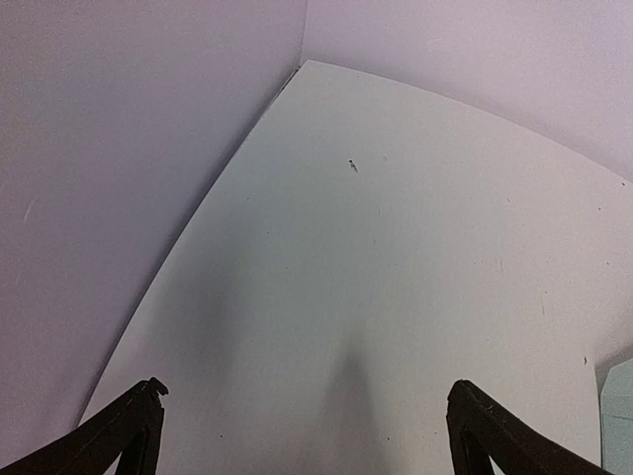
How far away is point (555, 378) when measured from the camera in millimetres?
165

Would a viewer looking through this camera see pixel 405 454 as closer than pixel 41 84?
No

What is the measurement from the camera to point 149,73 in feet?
0.41

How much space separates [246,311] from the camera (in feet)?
0.59

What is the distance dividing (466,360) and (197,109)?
215mm

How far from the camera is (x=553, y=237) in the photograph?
24.7 cm

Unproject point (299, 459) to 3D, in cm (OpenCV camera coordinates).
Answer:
(-0.4, 10.6, 13.3)

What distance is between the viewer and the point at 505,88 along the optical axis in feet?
1.17

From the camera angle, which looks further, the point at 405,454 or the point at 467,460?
the point at 405,454

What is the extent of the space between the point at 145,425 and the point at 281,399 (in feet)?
0.27

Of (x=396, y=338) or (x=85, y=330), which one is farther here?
(x=396, y=338)

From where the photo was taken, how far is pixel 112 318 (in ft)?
0.48

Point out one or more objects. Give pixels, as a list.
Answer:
- envelope [618,416]

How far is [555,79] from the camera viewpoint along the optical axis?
0.32 metres

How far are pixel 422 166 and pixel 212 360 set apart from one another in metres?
0.23

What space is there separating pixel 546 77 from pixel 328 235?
369mm

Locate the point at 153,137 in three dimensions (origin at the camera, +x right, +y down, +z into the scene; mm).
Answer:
(-73, -45, 145)

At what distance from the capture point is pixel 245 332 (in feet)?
0.57
